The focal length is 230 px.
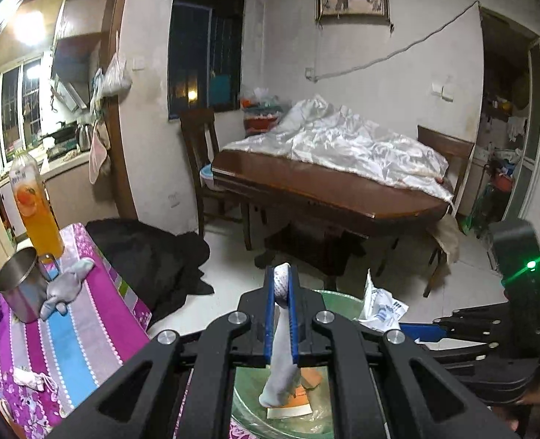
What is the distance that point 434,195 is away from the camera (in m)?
0.634

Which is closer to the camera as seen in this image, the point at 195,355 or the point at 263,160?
the point at 195,355

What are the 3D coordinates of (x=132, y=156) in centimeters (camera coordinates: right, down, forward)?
(-83.8, -37.6, 116.2)

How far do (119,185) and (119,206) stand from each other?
0.239 meters

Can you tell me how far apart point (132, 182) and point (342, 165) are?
1.201m

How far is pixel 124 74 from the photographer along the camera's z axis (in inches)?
33.76

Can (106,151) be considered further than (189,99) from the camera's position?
No

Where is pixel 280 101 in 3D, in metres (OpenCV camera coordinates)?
(0.078, -0.989, 1.722)

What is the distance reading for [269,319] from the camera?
0.079 m

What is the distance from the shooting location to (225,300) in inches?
46.69

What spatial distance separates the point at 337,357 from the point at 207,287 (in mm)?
1300

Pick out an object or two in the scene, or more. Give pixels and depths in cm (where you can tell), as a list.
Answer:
- wooden table [317,193]: 61.4 cm
- black bag [151,256]: 115.1 cm
- steel mug [18,286]
- grey-white glove [280,374]: 12.0 cm
- green-lined trash bin [340,300]: 33.4 cm
- orange-and-white packet [292,404]

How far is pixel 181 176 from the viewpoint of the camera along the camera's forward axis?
5.058 feet

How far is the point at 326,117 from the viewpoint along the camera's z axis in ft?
4.645

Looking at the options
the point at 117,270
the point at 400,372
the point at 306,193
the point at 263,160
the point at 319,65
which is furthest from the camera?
the point at 319,65

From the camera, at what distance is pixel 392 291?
46.55 inches

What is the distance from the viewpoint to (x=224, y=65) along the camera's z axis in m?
1.578

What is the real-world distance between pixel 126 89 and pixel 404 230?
4.838ft
